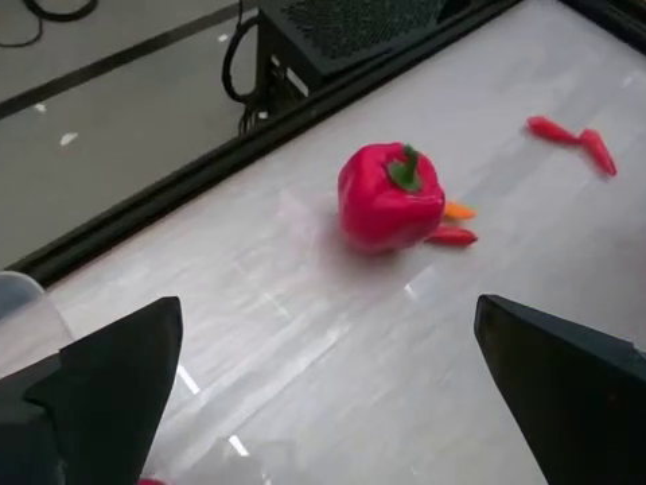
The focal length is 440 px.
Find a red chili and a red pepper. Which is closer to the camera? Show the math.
Red chili: pixel (590, 136), depth ≈ 43.3 cm
Red pepper: pixel (389, 190), depth ≈ 29.2 cm
Depths: 29.2 < 43.3
Closer to the camera: red pepper
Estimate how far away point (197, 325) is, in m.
0.312
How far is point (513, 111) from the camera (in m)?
0.450
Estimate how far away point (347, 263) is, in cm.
34.8
